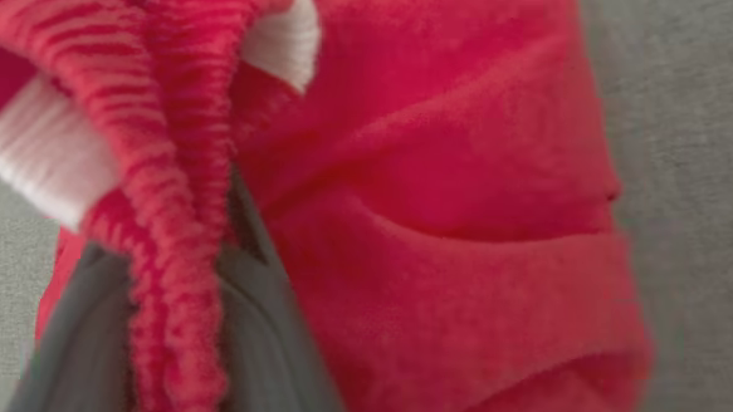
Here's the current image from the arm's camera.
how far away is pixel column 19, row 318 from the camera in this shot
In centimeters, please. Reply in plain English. In this image, the depth of pixel column 19, row 318 is roughly 23.5 cm.
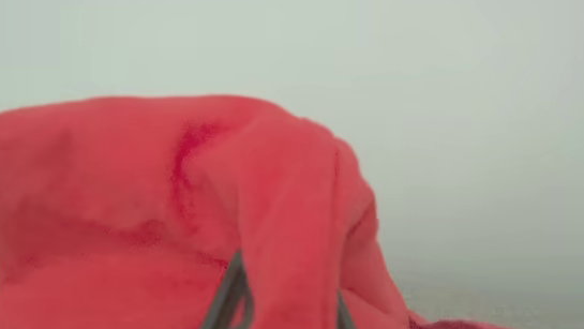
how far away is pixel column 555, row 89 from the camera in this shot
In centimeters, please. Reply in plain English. In this image, the depth of pixel column 555, row 89 is roughly 38.2 cm.
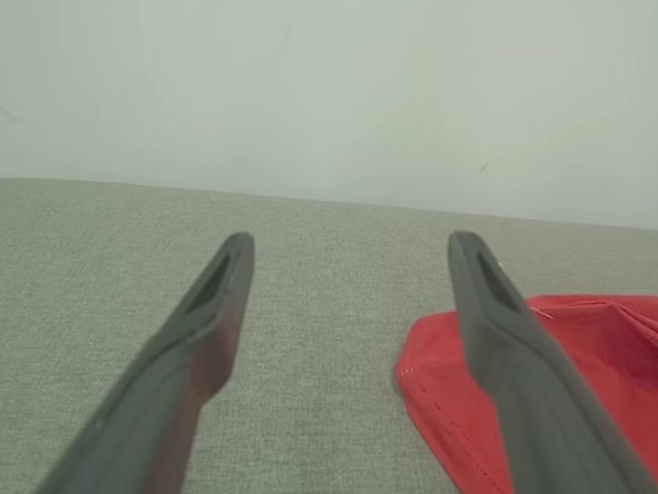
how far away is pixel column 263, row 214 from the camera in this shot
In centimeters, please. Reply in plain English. In this image, the depth of pixel column 263, row 214 is roughly 40.9 cm.
